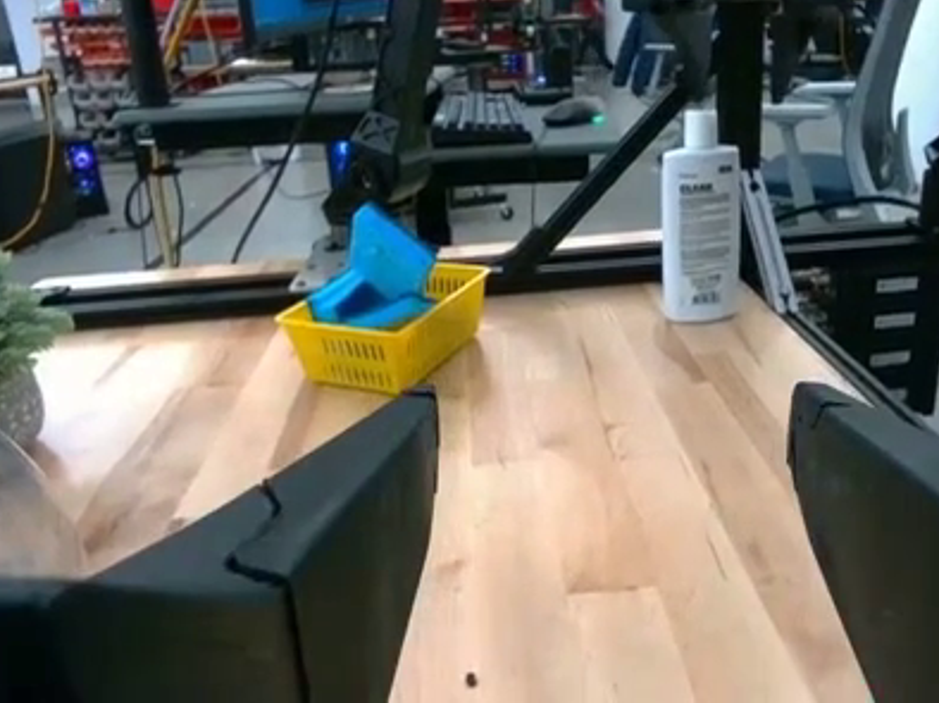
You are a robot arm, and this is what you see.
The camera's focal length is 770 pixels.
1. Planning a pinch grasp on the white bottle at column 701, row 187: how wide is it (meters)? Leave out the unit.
0.067
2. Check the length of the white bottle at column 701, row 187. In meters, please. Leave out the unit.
0.183
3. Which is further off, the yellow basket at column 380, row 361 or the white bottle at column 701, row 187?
white bottle
